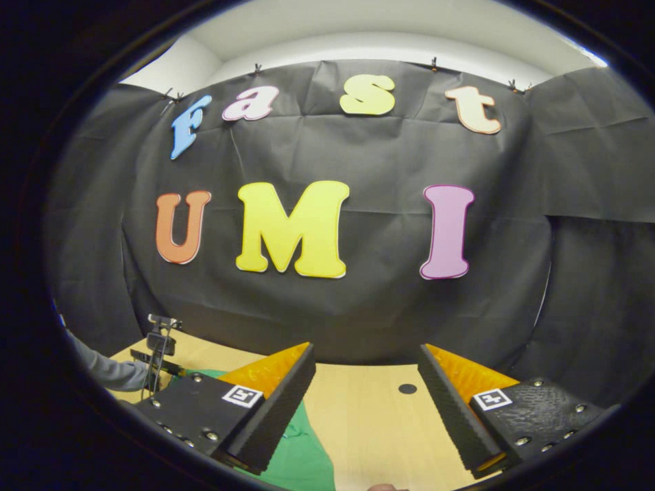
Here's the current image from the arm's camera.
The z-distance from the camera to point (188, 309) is 74 centimetres.
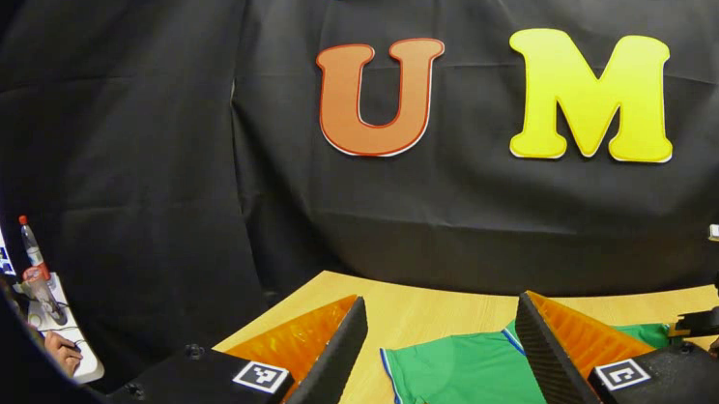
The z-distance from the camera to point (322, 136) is 70 centimetres.
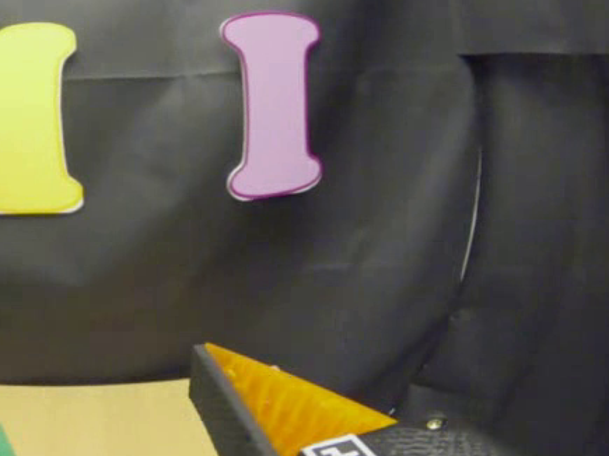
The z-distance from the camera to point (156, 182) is 63 centimetres.
